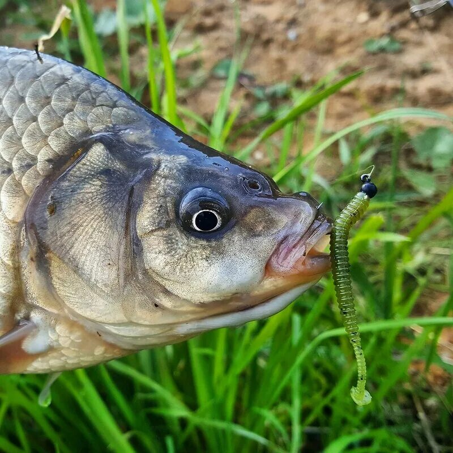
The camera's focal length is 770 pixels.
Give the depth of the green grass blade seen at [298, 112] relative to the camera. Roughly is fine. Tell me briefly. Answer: The depth is 24 cm.
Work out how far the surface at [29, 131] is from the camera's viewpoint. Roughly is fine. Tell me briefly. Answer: 20 cm or so.
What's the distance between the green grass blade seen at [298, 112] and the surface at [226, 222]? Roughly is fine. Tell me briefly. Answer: About 7 cm, straight-line.
